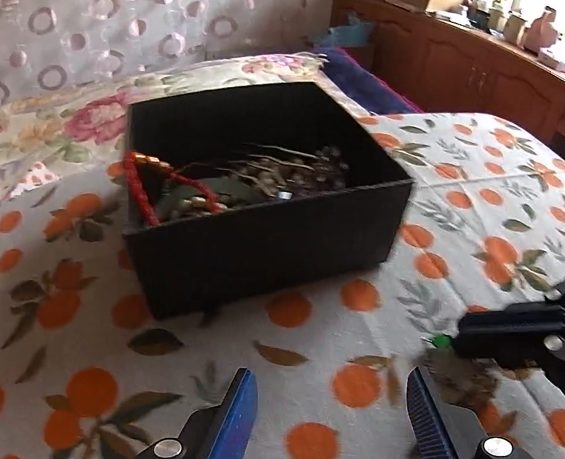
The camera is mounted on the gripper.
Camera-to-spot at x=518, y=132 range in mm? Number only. 372
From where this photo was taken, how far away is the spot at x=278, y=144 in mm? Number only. 257
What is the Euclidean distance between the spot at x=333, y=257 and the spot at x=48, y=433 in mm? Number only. 158
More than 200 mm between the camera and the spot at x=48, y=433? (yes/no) No
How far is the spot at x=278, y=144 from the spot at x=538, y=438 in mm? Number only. 238
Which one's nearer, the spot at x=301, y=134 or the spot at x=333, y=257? spot at x=333, y=257
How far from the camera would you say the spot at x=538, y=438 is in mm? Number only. 121
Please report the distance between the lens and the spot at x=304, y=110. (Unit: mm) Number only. 247
